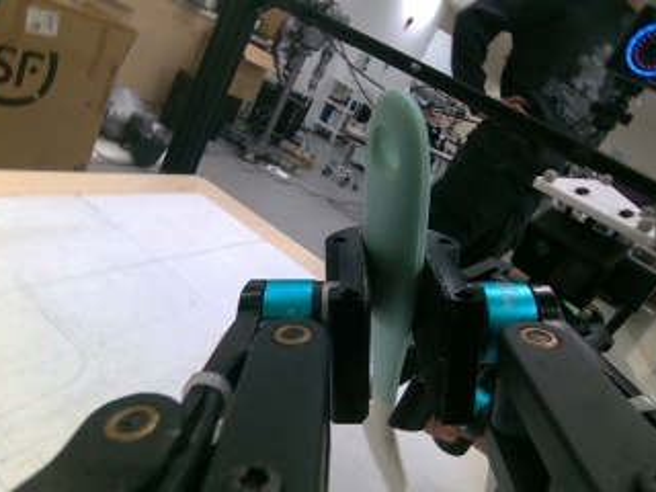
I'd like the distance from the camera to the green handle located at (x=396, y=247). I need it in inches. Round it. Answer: 4 in
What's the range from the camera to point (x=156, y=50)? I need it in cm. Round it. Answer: 301 cm
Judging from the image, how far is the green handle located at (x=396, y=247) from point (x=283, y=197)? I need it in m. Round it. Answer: 2.99 m
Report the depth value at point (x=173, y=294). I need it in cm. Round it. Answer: 42 cm
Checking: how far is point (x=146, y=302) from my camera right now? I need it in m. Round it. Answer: 0.39 m
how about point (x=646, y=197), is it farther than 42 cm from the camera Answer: yes
